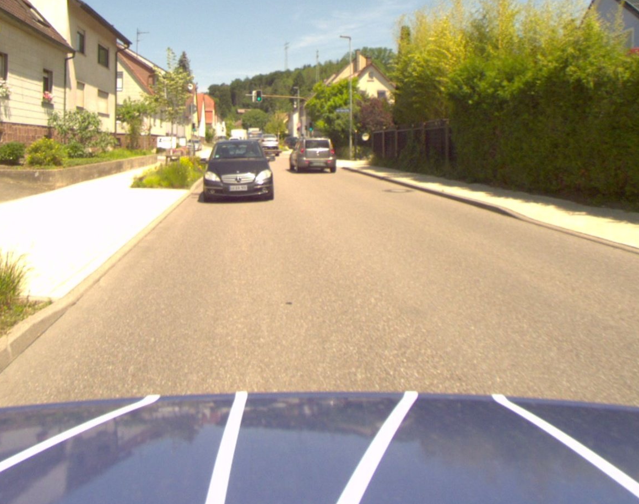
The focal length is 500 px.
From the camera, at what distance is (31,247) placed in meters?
7.12

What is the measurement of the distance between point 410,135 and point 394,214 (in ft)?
36.6

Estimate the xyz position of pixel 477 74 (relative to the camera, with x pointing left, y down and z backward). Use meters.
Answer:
(-4.40, -5.04, -14.31)

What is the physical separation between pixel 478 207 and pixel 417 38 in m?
12.9

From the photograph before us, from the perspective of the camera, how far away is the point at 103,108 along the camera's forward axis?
2607 cm

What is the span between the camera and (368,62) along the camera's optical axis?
58.5 metres

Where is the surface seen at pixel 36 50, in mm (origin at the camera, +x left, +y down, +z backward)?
(10902, -7546, -16848)

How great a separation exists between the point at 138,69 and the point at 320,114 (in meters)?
17.7

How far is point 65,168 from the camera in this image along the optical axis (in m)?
14.5

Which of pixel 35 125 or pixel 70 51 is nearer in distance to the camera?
pixel 35 125

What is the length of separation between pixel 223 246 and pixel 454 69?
1154 cm

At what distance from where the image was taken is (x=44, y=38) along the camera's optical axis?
16640mm

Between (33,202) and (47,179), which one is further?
(47,179)

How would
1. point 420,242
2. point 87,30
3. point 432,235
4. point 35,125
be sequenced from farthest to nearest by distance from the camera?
1. point 87,30
2. point 35,125
3. point 432,235
4. point 420,242

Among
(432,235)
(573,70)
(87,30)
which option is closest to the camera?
(432,235)

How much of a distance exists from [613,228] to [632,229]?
0.87ft

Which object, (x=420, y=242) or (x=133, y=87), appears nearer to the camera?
(x=420, y=242)

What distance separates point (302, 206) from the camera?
12430 millimetres

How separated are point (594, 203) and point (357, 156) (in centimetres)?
2294

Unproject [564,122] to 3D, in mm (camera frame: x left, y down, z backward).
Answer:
(-4993, -2742, -10963)

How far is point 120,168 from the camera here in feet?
67.4

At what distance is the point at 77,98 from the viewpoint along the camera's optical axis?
2159cm

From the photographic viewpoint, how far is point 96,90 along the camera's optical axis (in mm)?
24197
